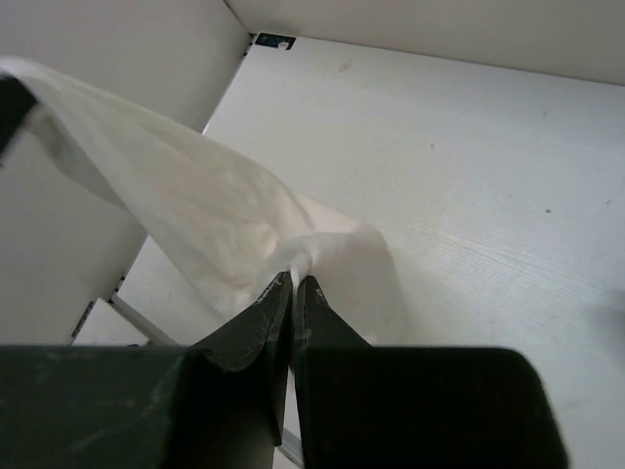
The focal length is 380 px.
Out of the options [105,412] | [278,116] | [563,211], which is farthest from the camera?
[278,116]

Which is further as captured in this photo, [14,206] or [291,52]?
[291,52]

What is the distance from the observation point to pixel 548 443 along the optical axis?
0.097 ft

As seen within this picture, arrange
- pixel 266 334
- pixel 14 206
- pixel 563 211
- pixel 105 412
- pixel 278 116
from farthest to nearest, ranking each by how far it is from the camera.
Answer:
pixel 278 116 → pixel 14 206 → pixel 563 211 → pixel 266 334 → pixel 105 412

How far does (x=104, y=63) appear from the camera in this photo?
66.7 cm

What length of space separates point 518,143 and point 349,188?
28.2 centimetres

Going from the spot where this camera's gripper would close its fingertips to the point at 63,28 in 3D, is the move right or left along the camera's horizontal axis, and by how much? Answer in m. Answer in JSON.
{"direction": "left", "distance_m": 0.387}

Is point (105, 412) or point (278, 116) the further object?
point (278, 116)

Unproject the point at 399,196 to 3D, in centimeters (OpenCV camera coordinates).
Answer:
(14.8, -7.4, 65.3)

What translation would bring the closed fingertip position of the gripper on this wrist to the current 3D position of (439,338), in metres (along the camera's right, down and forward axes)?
(0.195, 0.129, 0.418)

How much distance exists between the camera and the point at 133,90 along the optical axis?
73.2cm

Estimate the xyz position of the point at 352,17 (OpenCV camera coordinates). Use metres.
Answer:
(0.073, -0.415, 0.706)

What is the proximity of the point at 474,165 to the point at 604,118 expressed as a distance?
0.621 feet

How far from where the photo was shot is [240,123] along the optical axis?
84.9cm

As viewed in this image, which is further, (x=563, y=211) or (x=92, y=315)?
(x=92, y=315)

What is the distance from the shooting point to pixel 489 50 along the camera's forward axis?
2.048 feet

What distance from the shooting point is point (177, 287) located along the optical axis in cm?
78.9

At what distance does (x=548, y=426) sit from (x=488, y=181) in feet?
2.09

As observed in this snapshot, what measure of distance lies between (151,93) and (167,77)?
5.0 centimetres

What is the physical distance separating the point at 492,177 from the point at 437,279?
0.18 meters

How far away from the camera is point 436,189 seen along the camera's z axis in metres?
0.63

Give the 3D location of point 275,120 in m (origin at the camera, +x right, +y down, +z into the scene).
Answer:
(-0.078, -0.254, 0.810)

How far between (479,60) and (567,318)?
444mm

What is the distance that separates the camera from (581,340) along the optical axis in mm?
498

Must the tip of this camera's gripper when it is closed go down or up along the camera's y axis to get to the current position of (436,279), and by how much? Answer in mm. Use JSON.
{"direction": "down", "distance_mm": 45}

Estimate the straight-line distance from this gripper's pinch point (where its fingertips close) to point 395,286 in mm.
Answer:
479

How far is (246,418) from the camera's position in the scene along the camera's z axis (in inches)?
2.37
